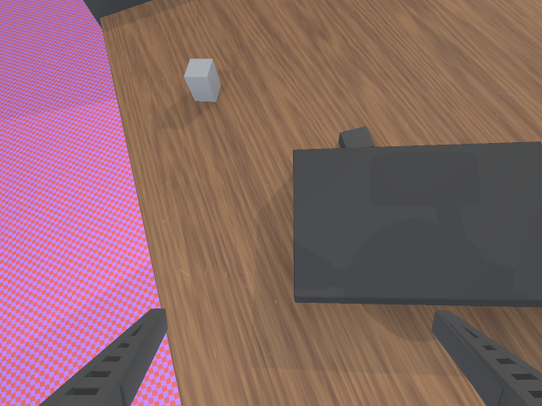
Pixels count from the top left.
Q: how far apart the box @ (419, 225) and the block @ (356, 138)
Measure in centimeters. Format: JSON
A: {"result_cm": 11.3}
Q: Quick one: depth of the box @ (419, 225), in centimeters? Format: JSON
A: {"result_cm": 22.8}
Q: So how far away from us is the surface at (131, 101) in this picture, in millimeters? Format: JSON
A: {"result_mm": 374}
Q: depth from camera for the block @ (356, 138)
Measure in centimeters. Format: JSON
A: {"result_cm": 29.7}
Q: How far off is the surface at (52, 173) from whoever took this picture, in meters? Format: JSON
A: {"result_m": 1.471}
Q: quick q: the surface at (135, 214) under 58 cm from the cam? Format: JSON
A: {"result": false}
